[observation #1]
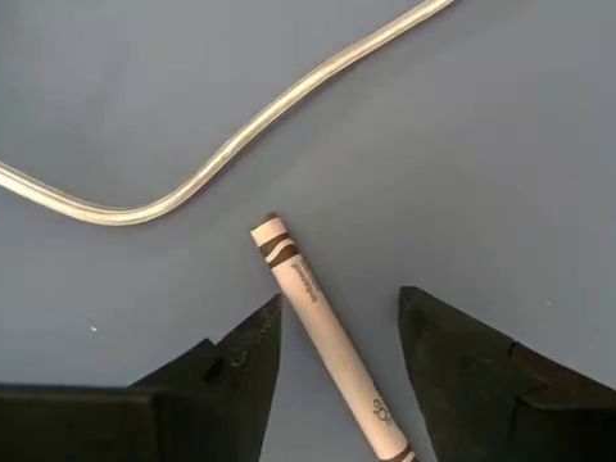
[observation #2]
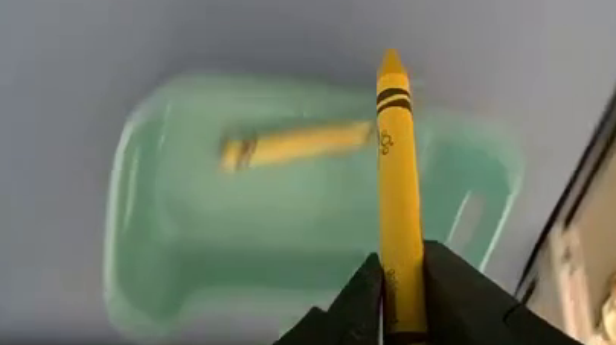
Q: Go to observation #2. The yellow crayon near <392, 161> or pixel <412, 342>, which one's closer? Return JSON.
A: {"answer": "pixel <412, 342>"}
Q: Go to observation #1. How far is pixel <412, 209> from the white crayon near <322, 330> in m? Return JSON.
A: {"answer_m": 0.039}
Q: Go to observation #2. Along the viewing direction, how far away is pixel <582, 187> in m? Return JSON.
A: {"answer_m": 0.301}
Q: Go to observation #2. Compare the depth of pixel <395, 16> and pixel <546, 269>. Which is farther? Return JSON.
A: {"answer": "pixel <546, 269>"}
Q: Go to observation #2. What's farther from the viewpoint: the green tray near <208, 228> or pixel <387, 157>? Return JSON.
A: {"answer": "green tray near <208, 228>"}
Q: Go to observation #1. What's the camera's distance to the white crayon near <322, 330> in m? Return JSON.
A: {"answer_m": 0.103}
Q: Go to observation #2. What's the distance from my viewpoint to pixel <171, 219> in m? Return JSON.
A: {"answer_m": 0.241}
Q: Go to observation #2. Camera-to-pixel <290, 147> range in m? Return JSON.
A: {"answer_m": 0.240}
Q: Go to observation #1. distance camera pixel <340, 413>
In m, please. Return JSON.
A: {"answer_m": 0.109}
